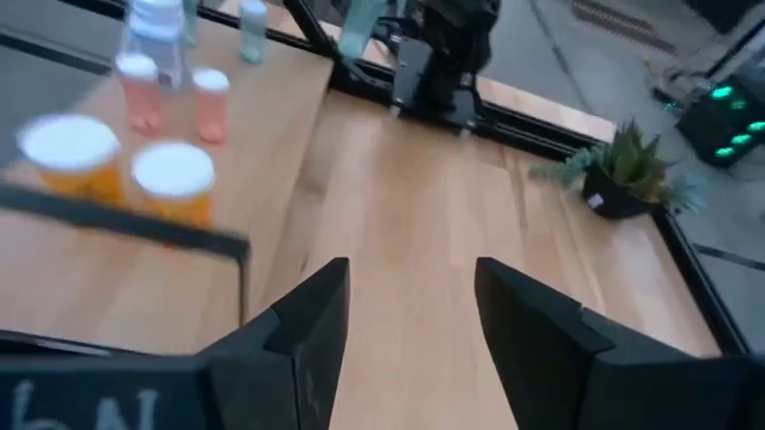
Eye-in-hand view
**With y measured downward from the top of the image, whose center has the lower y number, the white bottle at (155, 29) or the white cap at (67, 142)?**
the white bottle

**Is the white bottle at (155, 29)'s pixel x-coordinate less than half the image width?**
yes

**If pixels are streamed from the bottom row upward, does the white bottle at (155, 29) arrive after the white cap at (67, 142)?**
yes

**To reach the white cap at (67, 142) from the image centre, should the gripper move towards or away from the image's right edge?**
away from

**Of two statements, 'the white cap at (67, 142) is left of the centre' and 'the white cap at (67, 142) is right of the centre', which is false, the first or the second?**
the second

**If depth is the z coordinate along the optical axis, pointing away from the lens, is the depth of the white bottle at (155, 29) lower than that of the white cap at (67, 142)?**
no

